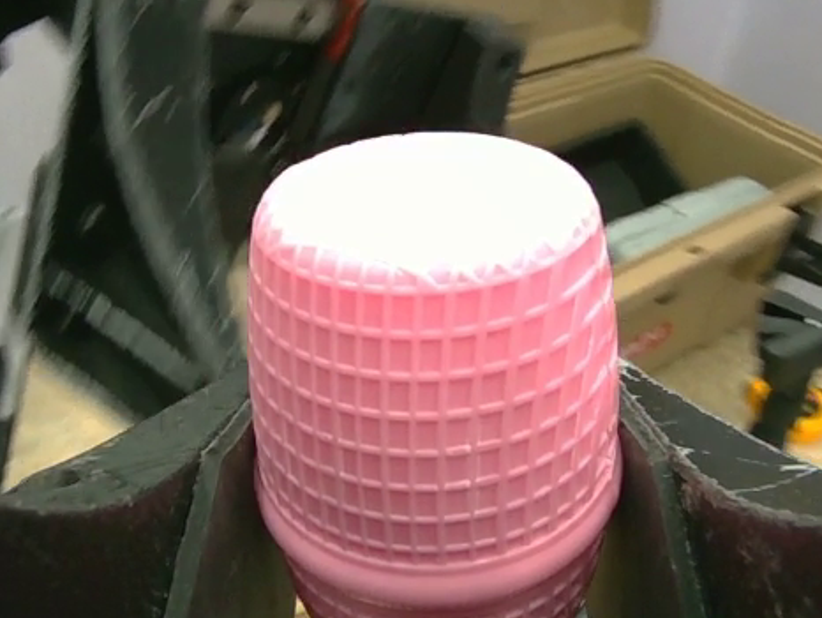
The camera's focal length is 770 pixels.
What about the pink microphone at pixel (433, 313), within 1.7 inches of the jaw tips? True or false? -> False
